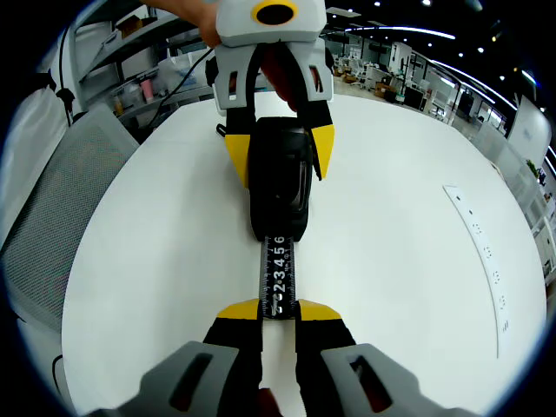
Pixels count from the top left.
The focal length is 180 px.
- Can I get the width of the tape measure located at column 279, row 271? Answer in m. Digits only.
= 0.02
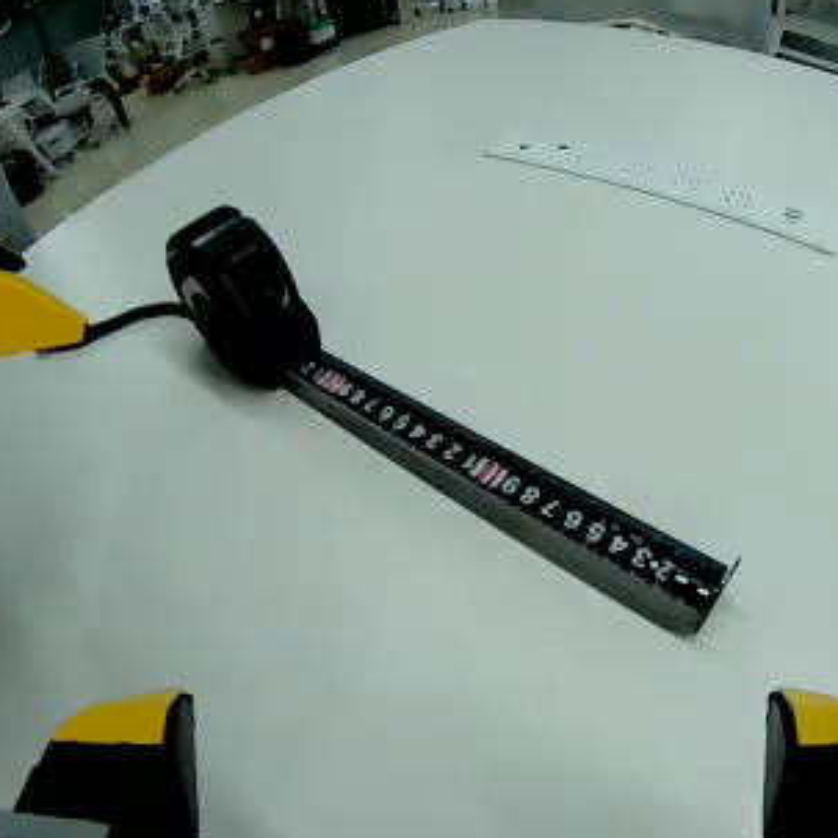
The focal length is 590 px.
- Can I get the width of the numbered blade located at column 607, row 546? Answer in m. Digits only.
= 0.03
